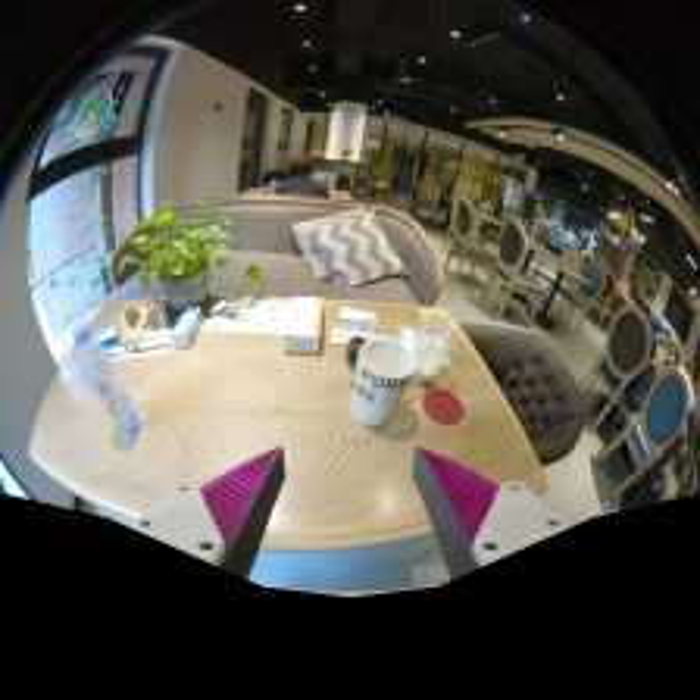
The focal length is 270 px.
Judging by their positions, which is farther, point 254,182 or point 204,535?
point 254,182

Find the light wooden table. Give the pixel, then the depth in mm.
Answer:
[251,423], 427 mm

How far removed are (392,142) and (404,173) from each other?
2.706 ft

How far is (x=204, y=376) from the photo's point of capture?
1.595 ft

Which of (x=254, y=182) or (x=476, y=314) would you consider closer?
(x=476, y=314)

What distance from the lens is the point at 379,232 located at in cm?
137.2

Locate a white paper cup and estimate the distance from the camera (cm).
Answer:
(382, 379), 38.1 cm

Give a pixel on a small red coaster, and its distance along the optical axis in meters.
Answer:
[442,404], 0.524 meters

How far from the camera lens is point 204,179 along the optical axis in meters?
1.995

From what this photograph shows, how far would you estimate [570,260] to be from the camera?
2.657 metres

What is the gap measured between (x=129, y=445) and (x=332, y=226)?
133.0 cm

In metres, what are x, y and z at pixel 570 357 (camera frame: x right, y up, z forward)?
(2.349, -0.100, 2.216)

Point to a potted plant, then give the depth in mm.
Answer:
(173, 251), 502 mm

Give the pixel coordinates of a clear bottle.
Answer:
(117, 395)

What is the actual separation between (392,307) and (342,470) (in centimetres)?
52.2

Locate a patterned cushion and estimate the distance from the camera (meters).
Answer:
[351, 248], 1.307 meters

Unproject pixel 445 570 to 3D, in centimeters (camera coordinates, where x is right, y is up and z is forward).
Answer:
(38.1, -90.3, 77.0)

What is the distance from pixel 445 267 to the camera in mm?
3312

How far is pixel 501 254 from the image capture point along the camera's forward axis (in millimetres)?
2235

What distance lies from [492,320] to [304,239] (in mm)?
1936

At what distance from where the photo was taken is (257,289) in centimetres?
120.5

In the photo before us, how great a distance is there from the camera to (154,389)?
43.3 centimetres

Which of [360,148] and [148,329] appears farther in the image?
[360,148]
